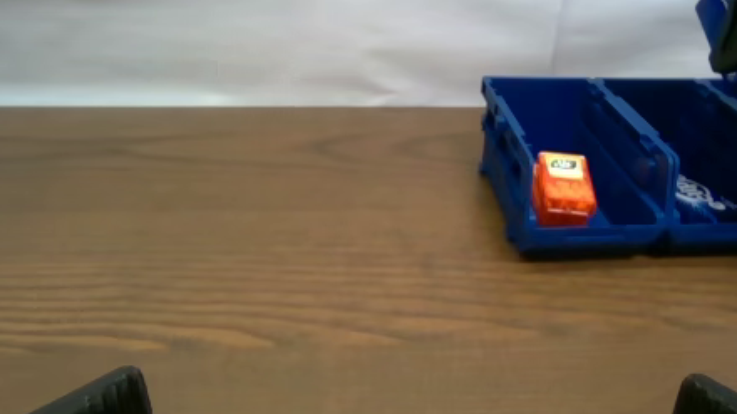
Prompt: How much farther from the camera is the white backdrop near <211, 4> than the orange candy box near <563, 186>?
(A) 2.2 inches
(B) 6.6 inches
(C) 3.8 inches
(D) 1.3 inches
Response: B

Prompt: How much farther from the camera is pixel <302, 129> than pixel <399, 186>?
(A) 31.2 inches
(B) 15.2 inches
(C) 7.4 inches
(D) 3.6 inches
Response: D

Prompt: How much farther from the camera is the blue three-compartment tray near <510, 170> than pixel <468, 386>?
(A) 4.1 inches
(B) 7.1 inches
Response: A

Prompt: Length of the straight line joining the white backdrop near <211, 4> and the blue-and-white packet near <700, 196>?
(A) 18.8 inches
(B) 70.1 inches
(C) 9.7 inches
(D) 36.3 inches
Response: A

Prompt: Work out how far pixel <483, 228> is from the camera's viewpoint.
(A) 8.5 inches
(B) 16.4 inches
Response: B

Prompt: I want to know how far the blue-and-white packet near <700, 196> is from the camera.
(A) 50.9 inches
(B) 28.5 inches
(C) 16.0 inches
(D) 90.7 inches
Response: C

